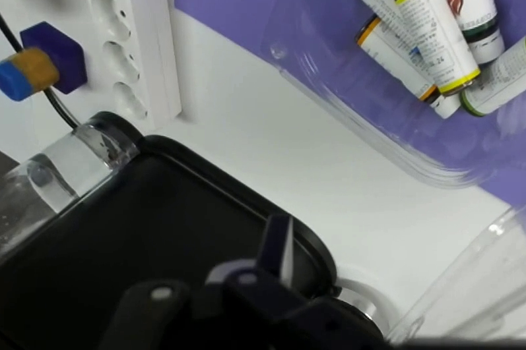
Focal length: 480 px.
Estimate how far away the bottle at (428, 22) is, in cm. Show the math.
Physical size ≈ 2.3 cm
Edges: (410, 31), (451, 12)
Size in pixels = √((451 - 410)² + (31 - 12)²) = 45 px
Distance = focal length · physical size / size in pixels = 480 · 2.3 / 45 = 24.5 cm
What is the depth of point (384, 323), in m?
0.505
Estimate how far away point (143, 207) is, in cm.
50.2
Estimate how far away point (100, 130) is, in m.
0.548
